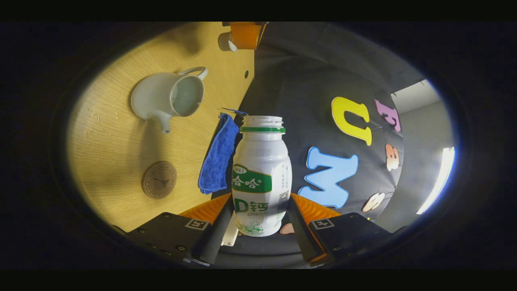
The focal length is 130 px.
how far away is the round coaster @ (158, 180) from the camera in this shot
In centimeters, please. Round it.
Roughly 17 cm
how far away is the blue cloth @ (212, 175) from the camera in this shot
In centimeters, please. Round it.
Roughly 33 cm
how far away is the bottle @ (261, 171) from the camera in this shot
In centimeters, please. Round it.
Roughly 10 cm
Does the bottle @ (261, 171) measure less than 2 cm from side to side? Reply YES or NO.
NO
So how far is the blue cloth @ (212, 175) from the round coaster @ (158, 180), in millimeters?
Roughly 167 mm
